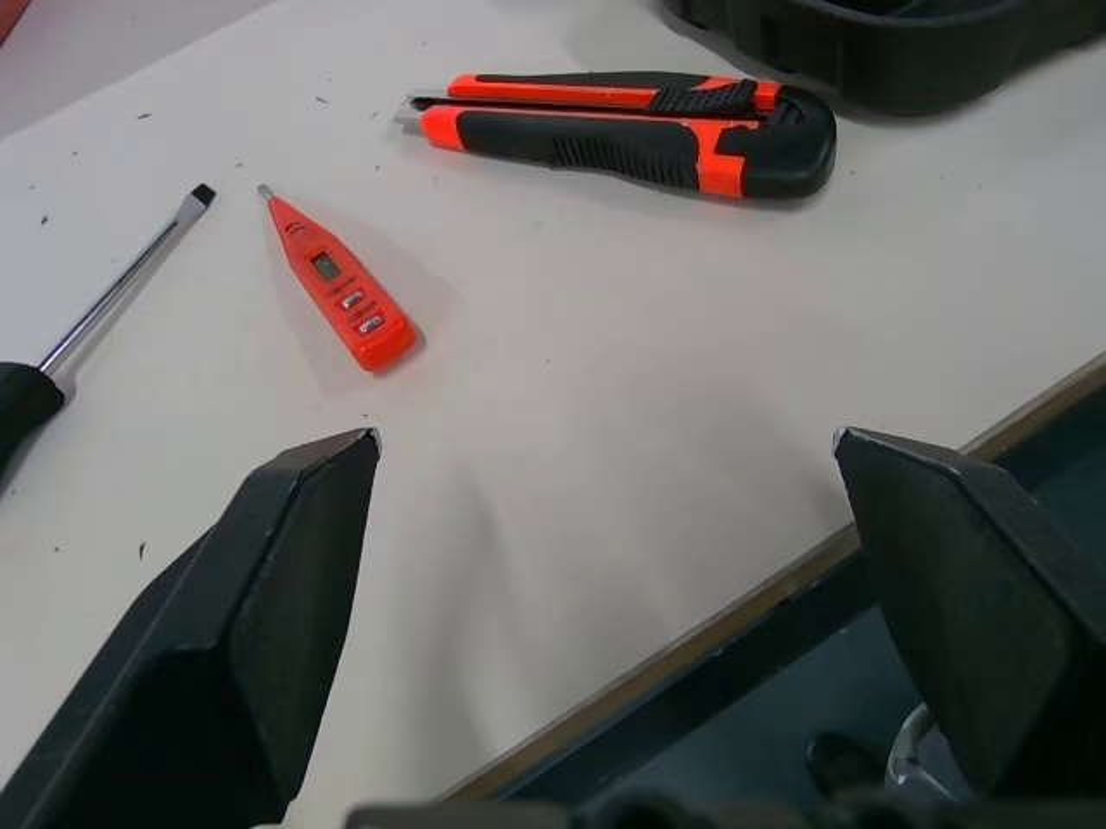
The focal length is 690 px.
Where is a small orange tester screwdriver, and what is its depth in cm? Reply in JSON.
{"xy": [358, 310], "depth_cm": 17.9}
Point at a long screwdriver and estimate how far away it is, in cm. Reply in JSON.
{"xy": [31, 398], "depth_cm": 19.9}
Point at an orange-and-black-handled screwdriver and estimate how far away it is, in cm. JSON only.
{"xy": [716, 137], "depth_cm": 17.7}
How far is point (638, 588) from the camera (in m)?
0.13
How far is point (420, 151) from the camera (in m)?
0.23
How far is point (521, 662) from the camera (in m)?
0.13
